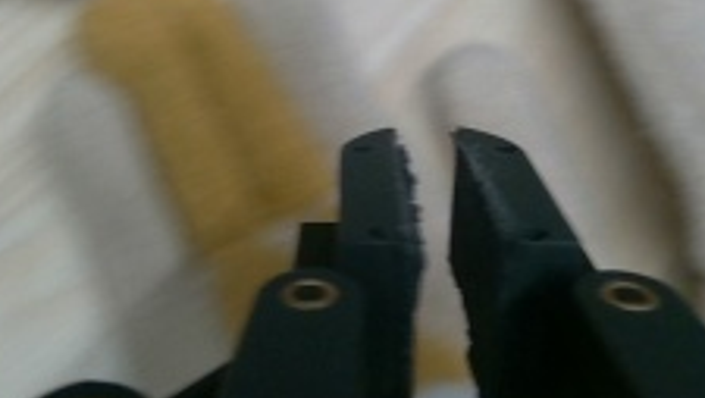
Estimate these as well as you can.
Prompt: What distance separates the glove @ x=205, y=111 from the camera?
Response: about 14.6cm

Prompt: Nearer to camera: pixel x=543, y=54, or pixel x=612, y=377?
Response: pixel x=612, y=377

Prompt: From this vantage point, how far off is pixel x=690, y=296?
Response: about 15.4cm

